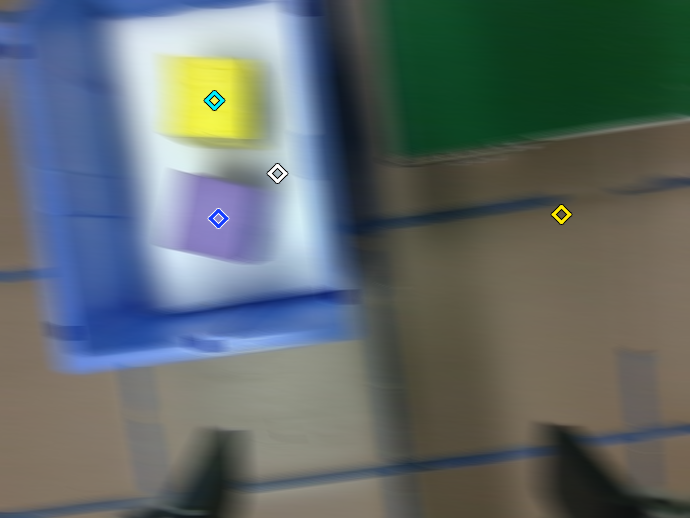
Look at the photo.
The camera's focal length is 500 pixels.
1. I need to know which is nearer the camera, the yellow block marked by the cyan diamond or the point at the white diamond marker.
yellow block marked by the cyan diamond
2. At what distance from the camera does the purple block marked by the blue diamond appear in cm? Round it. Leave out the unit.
37
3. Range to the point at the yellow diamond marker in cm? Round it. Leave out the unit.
46
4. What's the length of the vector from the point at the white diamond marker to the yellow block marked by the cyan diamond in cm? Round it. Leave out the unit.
8
